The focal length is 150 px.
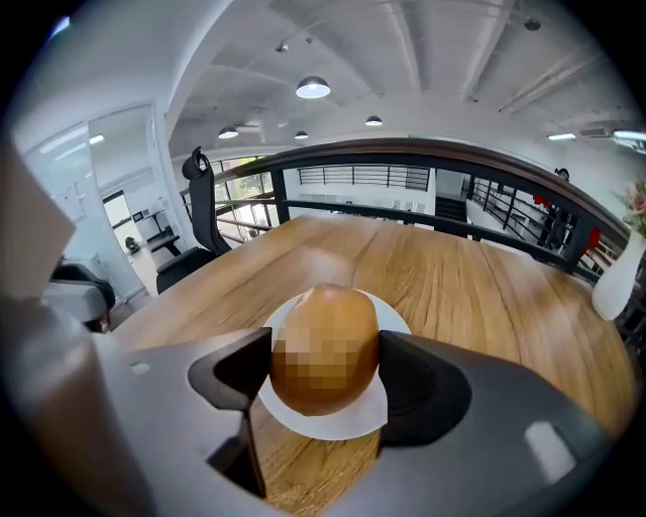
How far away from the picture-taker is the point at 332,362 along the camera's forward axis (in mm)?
70

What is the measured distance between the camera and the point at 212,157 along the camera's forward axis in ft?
12.985

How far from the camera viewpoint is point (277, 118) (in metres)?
4.093

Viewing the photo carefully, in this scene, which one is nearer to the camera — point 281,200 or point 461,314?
point 461,314

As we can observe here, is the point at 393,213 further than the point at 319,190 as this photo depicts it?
No

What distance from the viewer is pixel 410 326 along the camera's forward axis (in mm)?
148

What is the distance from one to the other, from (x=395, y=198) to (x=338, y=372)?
5.936 metres

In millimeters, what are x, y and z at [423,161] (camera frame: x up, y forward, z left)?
(268, 345, -279)

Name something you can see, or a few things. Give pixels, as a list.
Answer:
- windows (250, 184)

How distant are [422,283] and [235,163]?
7.141 m

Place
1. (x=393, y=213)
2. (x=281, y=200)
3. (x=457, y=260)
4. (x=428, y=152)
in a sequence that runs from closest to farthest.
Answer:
1. (x=457, y=260)
2. (x=428, y=152)
3. (x=393, y=213)
4. (x=281, y=200)

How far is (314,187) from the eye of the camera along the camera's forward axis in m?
6.290

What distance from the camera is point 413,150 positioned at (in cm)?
34.2

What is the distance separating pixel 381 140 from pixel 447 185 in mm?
5875

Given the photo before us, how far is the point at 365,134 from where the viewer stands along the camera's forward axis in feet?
15.872

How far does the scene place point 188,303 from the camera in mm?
190

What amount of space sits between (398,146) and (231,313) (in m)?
0.547

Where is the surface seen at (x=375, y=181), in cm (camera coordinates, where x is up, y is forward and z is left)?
(283.8, 528.2, -194.3)
